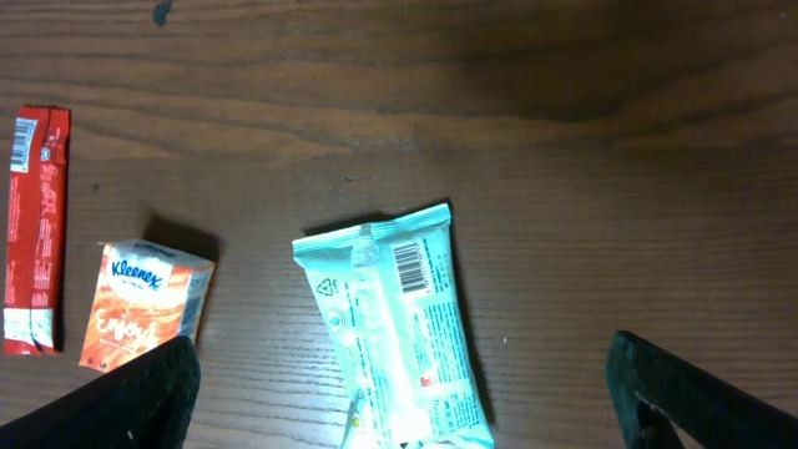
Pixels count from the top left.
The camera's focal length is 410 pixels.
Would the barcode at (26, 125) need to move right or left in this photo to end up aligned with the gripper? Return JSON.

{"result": "right"}

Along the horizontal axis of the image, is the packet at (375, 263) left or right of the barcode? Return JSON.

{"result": "right"}

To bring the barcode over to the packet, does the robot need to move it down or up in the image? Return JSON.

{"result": "down"}

